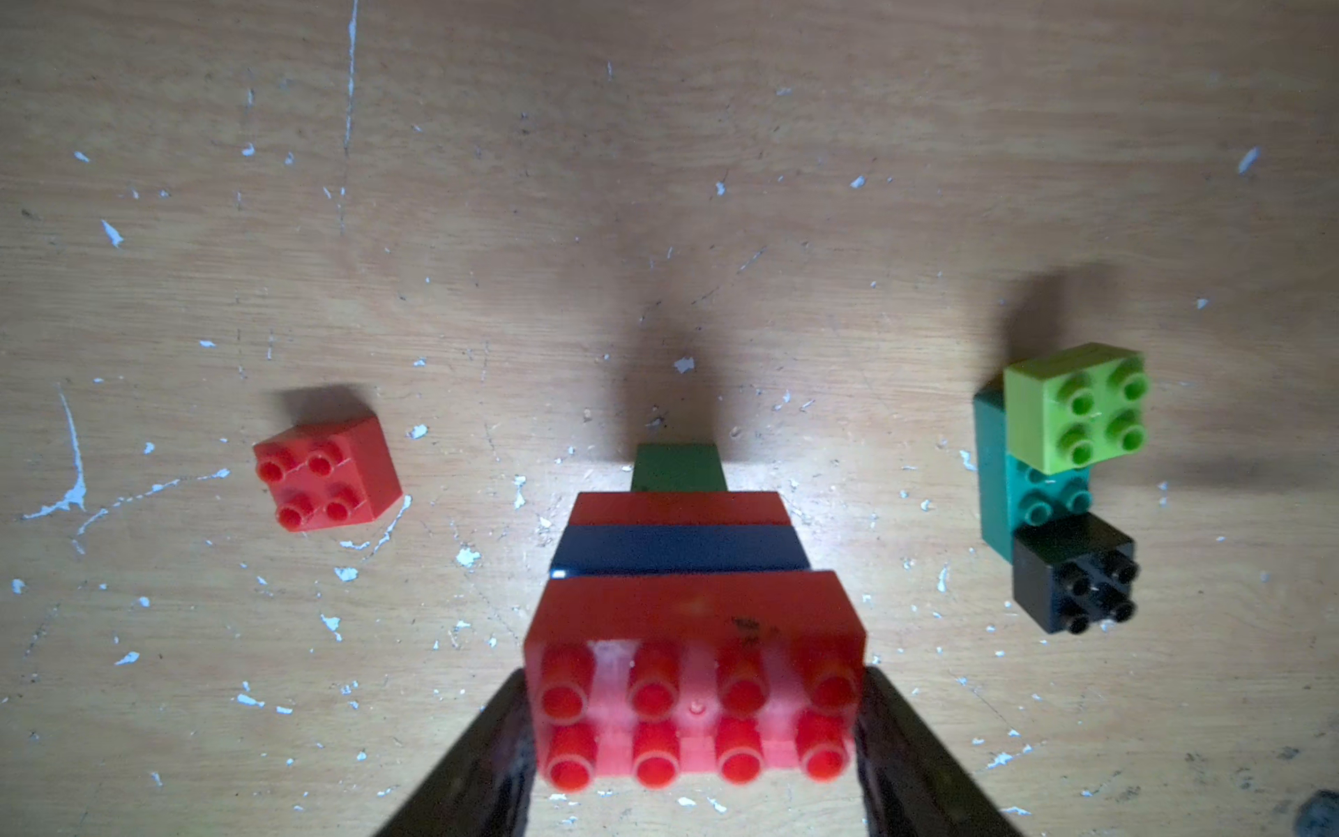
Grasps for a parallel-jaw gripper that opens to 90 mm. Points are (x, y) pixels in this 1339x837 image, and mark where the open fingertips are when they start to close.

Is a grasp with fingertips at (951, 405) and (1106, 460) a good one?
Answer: Yes

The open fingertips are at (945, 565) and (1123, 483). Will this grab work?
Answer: Yes

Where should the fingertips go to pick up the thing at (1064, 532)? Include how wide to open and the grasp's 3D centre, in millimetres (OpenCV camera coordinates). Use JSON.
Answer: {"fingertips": [[961, 484], [1098, 506]], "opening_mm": 60, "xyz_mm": [137, 26, 186]}

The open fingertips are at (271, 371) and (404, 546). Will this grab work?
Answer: Yes

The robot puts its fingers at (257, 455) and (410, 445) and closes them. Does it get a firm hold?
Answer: Yes

